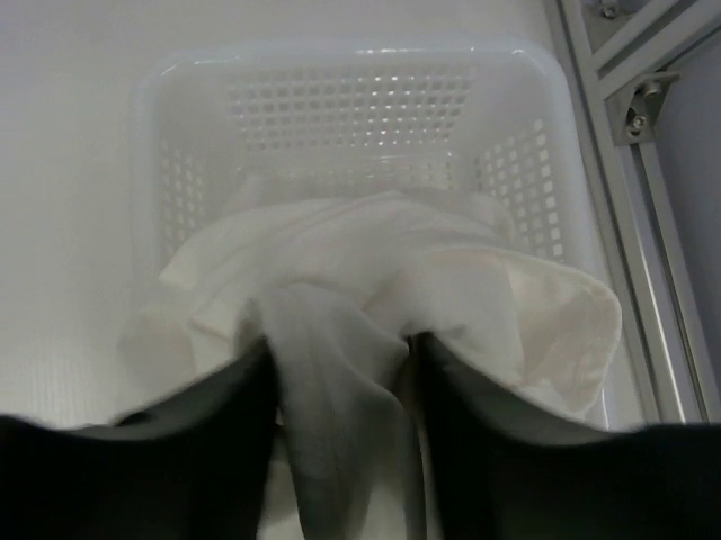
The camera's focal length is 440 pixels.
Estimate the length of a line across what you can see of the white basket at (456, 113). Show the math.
Real size ≈ 26.6 cm
Edge pixels: (134, 173), (579, 150)
Size in pixels = √((579 − 134)² + (173 − 150)²) = 446 px
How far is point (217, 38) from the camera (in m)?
0.365
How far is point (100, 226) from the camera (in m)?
0.340
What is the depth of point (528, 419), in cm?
7.4
